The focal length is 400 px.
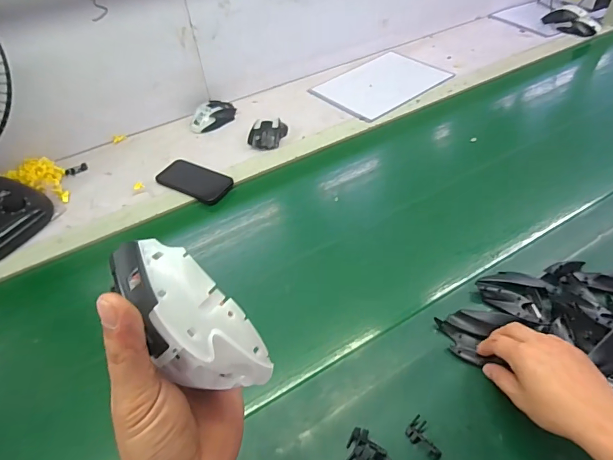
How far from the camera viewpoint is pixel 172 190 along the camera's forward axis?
0.771m

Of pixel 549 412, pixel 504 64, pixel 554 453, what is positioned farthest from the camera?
pixel 504 64

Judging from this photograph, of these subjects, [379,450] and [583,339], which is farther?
[583,339]

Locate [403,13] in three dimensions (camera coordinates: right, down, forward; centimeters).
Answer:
(25.6, -57.1, 105.6)

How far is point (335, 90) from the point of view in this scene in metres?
0.987

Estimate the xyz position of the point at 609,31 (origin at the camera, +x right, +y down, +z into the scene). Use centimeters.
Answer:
(83.5, -54.7, 110.7)

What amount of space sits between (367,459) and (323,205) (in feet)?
1.385

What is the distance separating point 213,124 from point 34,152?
355 mm

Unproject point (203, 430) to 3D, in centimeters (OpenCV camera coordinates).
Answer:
(-6.5, 12.5, 25.1)

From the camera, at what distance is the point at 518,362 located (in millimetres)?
430

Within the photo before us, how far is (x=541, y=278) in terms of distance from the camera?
0.592 meters

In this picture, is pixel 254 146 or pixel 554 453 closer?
pixel 554 453

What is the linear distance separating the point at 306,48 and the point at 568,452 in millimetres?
941

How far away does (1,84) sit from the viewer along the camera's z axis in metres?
0.595

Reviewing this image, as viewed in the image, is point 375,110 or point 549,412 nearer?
point 549,412

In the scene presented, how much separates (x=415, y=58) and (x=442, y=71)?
0.099m

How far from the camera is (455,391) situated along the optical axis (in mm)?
495

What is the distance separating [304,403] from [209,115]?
64.5cm

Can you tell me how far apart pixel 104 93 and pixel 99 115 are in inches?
1.85

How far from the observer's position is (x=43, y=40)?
0.693m

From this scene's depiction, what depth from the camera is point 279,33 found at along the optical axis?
3.083 ft

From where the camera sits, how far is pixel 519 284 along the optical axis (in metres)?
0.571

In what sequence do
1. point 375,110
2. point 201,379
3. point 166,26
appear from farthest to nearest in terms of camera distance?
point 375,110, point 166,26, point 201,379
